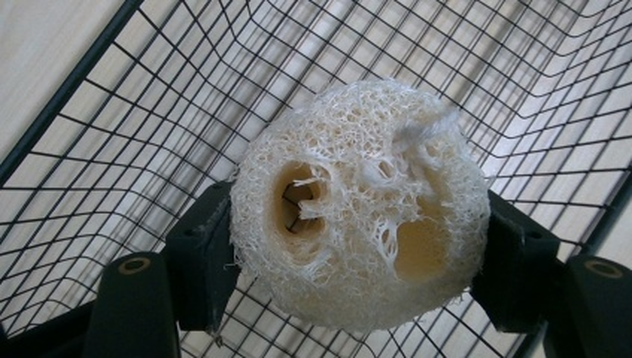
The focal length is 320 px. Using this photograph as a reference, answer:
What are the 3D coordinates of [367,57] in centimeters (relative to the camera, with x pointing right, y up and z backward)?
(2.7, 6.4, -16.9)

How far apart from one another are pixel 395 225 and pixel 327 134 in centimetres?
2.7

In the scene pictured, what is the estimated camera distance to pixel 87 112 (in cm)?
16.2

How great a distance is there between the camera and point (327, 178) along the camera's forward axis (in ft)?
0.249

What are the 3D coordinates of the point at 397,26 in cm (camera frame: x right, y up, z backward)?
(4.3, 8.1, -17.0)

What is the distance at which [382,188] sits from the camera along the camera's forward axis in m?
0.075

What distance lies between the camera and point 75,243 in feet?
0.523

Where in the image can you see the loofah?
(358, 205)

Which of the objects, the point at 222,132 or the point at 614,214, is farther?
the point at 222,132

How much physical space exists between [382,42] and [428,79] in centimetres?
3.1

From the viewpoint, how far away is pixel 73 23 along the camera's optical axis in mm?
164

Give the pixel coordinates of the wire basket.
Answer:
(112, 149)

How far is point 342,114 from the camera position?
0.252 feet

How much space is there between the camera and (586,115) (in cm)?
17.4

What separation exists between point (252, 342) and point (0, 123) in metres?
0.168

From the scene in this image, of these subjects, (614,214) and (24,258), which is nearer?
(614,214)

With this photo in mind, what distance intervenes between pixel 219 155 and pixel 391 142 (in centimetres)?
11.1

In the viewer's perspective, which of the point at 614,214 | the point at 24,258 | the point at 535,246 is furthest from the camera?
the point at 24,258

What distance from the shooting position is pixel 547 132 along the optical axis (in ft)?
0.569
